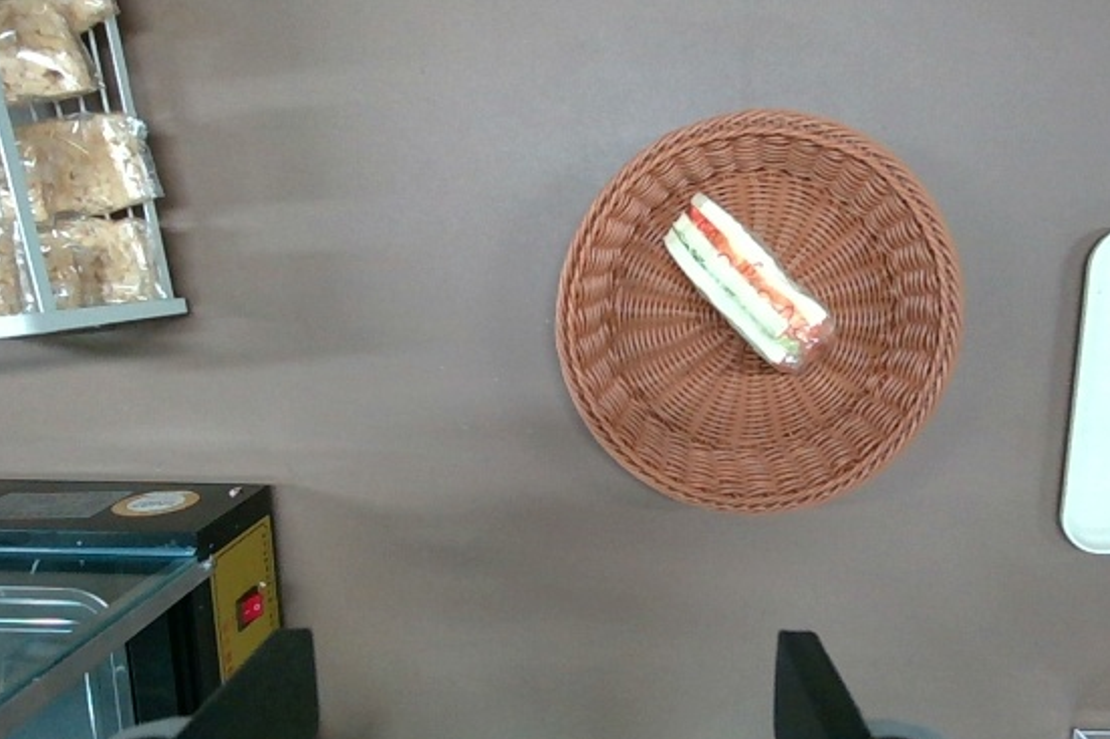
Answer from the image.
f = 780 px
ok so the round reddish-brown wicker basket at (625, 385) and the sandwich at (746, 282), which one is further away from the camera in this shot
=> round reddish-brown wicker basket
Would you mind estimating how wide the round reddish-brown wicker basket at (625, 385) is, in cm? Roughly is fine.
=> 29
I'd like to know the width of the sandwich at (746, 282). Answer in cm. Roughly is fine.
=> 5
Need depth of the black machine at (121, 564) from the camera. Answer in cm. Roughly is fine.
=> 56
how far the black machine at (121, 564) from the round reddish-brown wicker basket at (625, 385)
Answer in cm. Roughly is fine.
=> 39
